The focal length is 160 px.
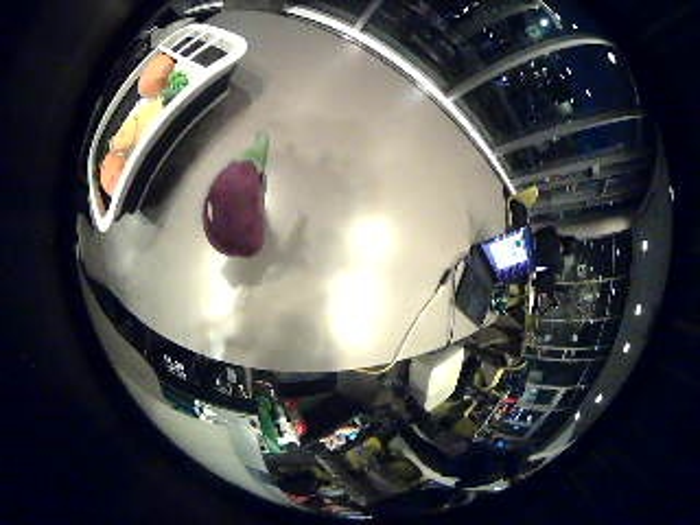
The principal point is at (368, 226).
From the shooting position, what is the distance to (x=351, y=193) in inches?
13.58

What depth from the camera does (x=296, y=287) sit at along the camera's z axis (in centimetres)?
26.2

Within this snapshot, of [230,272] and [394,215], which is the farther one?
[394,215]

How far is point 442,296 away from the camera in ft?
1.548

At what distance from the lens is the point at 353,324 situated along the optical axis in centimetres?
30.7

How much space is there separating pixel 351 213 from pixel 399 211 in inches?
5.24

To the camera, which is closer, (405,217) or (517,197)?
(405,217)

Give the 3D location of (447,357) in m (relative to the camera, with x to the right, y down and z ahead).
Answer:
(0.636, 1.158, 1.036)

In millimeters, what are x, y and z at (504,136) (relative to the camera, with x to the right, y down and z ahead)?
(2398, -1504, 2234)

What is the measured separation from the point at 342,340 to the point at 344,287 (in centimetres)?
11.6

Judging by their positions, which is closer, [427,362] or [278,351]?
[278,351]

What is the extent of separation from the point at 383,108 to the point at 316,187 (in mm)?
330

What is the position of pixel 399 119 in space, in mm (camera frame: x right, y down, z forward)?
(86, -314, 460)

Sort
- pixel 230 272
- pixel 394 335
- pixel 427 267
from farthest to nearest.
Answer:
1. pixel 427 267
2. pixel 394 335
3. pixel 230 272

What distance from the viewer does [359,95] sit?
390mm

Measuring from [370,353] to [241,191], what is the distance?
16.16 inches

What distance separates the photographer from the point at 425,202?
1.546 feet

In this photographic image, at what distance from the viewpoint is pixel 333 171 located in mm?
329

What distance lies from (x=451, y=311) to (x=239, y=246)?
2.037 ft

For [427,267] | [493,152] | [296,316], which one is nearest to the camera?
[296,316]

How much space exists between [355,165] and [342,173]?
4.1cm

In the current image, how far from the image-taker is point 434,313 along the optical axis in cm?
44.2

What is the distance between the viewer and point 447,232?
515mm
